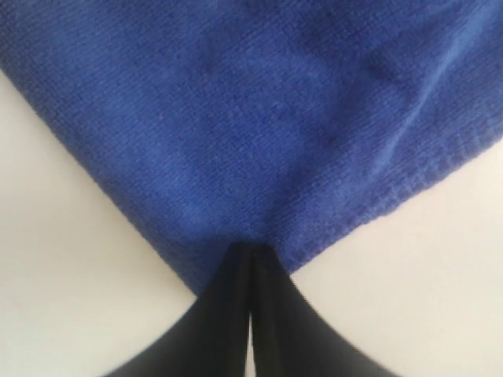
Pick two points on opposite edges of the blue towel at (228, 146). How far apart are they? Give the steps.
Real span ≈ 12.0 cm
Endpoints: (66, 146), (490, 146)
Span in pixels = 490 − 66 = 424 px
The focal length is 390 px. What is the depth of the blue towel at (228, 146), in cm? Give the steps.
Distance from the camera = focal length × real span / span in pixels = 390 × 12.0 / 424 = 11.0 cm
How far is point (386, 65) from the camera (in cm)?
10.6
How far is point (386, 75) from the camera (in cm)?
10.6
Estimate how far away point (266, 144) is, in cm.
11.1
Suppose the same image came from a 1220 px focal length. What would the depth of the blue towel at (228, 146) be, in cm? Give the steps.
Distance from the camera = focal length × real span / span in pixels = 1220 × 12.0 / 424 = 34.5 cm
